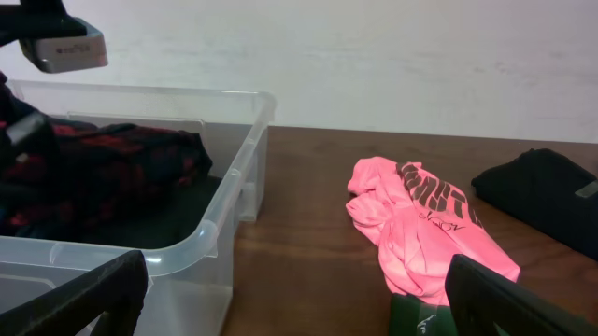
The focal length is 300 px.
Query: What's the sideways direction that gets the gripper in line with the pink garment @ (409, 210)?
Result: Right.
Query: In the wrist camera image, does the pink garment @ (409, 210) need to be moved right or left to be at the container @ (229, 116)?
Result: Left.
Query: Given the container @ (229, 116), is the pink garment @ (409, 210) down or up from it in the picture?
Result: Down.
